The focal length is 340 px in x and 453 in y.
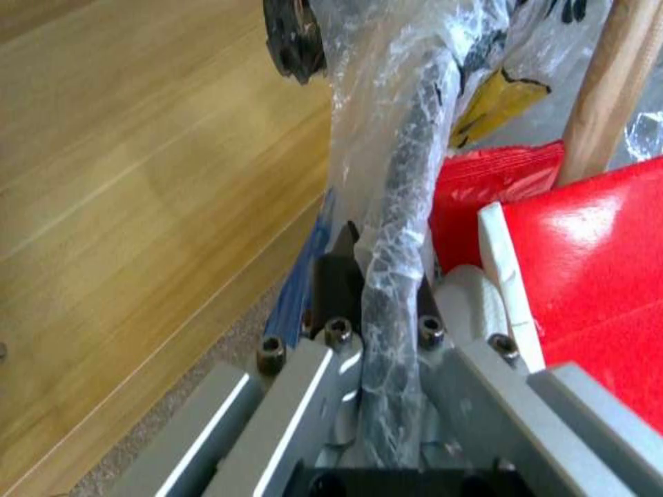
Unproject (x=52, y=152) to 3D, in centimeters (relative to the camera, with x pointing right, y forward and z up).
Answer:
(-24.2, 29.2, 6.4)

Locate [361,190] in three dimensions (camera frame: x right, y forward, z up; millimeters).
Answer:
(13, 138, 18)

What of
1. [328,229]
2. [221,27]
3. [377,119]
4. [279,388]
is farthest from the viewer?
[221,27]

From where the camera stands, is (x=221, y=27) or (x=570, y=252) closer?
(x=570, y=252)

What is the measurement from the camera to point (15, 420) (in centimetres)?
23.0

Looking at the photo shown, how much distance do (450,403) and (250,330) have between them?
294 mm

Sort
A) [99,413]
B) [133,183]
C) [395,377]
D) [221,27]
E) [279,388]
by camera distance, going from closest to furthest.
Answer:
[279,388] → [395,377] → [99,413] → [133,183] → [221,27]

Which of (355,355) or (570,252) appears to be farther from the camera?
(570,252)

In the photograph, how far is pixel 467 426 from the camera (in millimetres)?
87

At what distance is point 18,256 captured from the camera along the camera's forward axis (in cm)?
26.2

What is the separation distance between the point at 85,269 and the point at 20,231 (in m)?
0.058

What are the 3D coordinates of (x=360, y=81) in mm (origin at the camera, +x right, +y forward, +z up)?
(13, 146, 55)

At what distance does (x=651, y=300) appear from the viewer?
0.137 meters

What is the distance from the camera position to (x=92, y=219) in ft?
0.916

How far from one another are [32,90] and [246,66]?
19.5cm

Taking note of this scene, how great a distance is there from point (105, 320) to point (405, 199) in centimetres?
25.1

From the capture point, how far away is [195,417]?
0.073 meters

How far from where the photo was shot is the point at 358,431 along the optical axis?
9.8cm

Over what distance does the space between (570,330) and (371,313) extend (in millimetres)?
96

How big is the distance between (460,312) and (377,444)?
0.216 feet

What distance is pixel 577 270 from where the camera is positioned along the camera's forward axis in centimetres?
14.1

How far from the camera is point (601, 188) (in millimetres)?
144

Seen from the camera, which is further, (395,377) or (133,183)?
(133,183)
